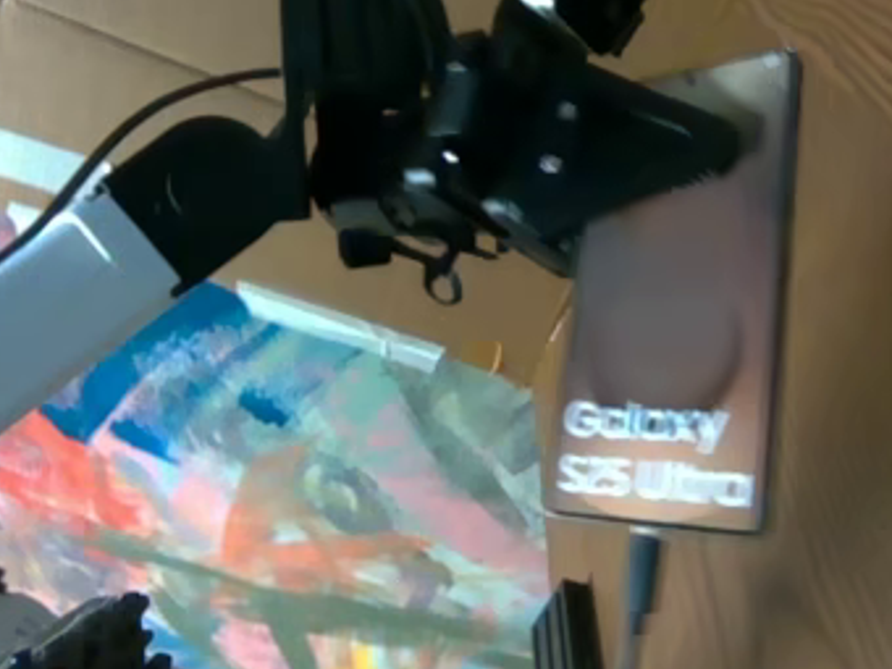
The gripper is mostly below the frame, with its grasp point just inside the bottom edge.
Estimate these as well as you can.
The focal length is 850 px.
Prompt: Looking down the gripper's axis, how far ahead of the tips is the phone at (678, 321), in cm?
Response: 17.7 centimeters.

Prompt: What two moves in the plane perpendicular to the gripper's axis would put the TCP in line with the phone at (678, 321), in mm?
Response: 44 millimeters to the right, then 40 millimeters down.

